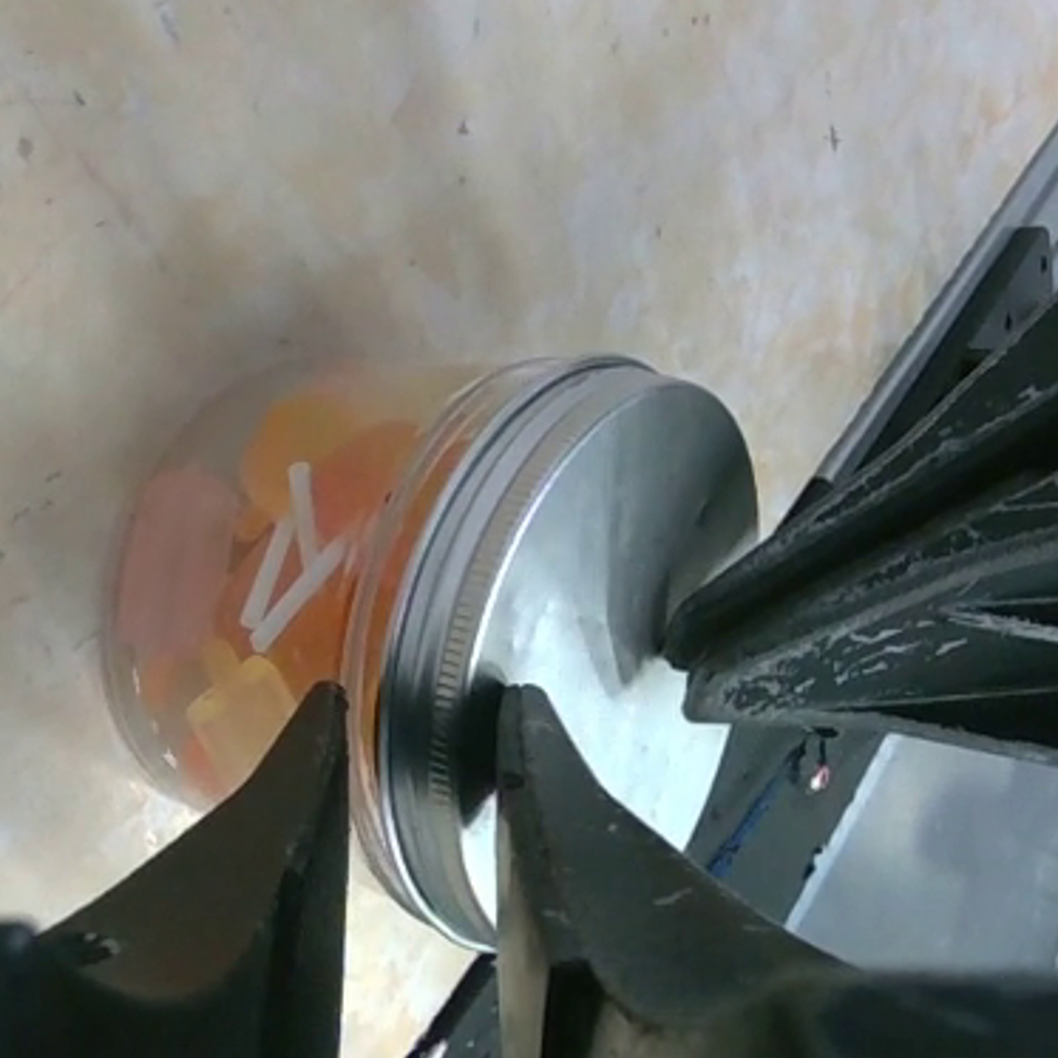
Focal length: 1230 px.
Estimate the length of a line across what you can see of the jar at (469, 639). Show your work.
Actual span: about 8.2 cm
Edges: (117, 586), (670, 670)
Span in pixels = sqrt((670 - 117)^2 + (670 - 586)^2) = 559 px
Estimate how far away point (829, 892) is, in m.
0.422
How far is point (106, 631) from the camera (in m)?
0.186
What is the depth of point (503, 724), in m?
0.139
